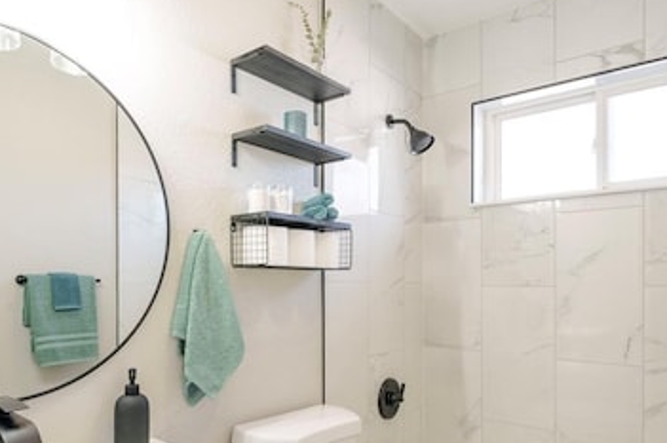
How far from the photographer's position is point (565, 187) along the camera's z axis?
229cm

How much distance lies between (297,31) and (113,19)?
773mm

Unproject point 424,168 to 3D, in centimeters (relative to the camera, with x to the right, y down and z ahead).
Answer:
(45, -25, 256)

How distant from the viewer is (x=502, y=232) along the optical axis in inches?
90.2

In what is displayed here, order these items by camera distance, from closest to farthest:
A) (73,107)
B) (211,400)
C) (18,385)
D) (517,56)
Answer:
(18,385) < (73,107) < (211,400) < (517,56)

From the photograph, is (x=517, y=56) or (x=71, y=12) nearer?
(x=71, y=12)

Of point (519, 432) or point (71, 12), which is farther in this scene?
point (519, 432)

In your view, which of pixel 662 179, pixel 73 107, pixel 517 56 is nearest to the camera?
pixel 73 107

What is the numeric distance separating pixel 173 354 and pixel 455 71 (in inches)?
77.6

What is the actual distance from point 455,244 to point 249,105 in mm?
1270

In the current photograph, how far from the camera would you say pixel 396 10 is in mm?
2422

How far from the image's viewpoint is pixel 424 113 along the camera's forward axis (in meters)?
2.61

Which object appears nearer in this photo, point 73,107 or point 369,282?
point 73,107

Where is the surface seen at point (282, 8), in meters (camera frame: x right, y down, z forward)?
(-0.20, -0.74, 1.83)

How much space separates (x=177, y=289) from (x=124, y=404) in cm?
35

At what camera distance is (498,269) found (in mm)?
2279

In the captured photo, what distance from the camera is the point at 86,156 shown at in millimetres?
1168

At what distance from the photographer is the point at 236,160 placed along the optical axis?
5.10 feet

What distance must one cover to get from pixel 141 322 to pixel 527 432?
1.78 metres

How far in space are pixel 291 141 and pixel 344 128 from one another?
1.67ft

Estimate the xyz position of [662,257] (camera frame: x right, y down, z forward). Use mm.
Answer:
(1248, 157, 1940)

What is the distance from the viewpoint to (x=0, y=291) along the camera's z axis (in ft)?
3.20

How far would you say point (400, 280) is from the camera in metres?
2.32
